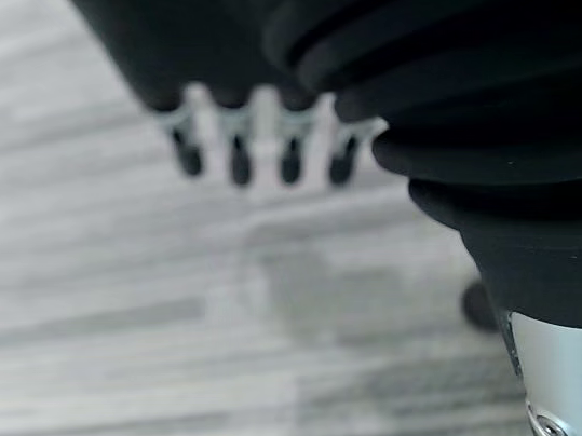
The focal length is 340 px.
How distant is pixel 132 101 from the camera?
66.3 centimetres

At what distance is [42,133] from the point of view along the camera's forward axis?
67.2 cm

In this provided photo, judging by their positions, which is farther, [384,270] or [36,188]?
[36,188]

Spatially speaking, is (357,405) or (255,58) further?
(357,405)

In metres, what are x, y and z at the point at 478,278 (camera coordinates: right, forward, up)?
(0.235, 0.428, -0.077)

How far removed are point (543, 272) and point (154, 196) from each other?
572 mm

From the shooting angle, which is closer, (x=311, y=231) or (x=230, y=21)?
(x=230, y=21)

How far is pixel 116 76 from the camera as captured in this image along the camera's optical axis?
0.69 meters

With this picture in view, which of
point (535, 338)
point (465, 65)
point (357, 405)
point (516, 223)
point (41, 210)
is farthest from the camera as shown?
point (41, 210)

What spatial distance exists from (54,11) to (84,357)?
81.9 centimetres

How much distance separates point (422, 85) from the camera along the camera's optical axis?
0.236ft

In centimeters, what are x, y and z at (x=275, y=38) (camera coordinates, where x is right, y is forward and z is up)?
(-0.3, 7.9, 4.0)

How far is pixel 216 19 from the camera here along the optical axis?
0.09 meters

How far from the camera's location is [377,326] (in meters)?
0.43

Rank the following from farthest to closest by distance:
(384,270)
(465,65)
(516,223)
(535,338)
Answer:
1. (384,270)
2. (535,338)
3. (516,223)
4. (465,65)

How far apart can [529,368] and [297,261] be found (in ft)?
1.20

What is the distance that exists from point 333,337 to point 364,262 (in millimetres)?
109

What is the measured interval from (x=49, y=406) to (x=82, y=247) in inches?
9.57

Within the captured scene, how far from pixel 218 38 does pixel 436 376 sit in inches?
16.86

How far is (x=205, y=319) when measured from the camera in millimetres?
476

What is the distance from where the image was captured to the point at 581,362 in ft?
0.37

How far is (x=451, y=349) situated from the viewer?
0.40 meters

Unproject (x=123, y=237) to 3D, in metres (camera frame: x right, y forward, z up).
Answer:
(-0.279, 0.557, -0.034)
